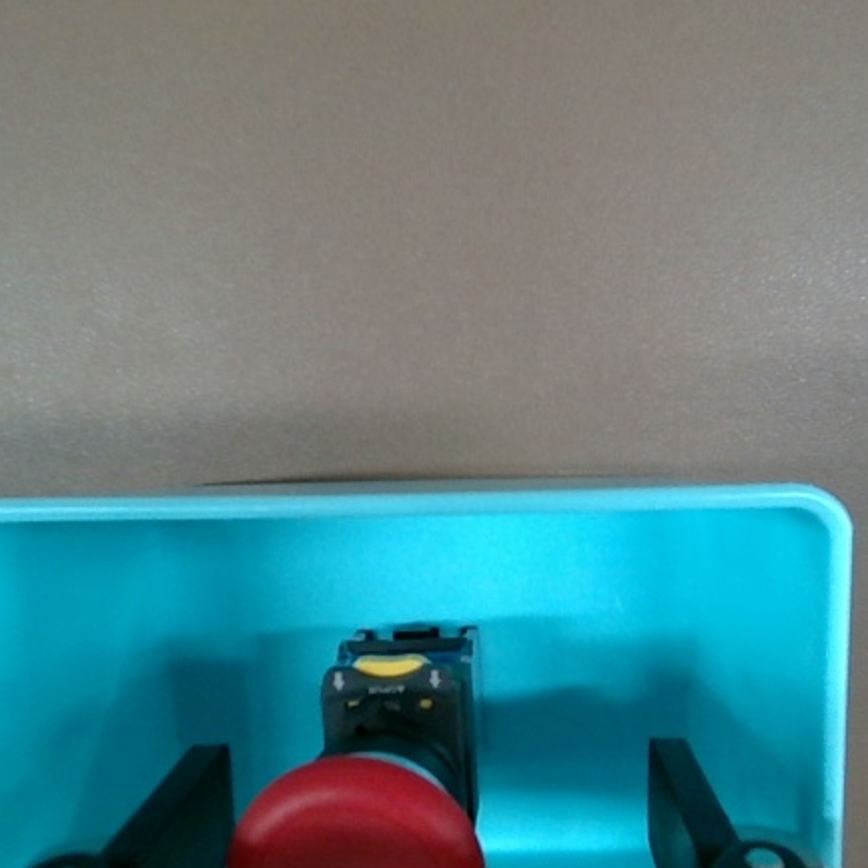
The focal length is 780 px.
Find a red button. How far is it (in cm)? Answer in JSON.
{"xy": [353, 852], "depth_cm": 11.4}
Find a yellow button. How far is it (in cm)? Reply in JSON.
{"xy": [401, 664], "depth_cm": 14.8}
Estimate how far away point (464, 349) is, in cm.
18.0
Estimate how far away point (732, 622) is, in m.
0.162
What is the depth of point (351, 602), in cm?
18.8
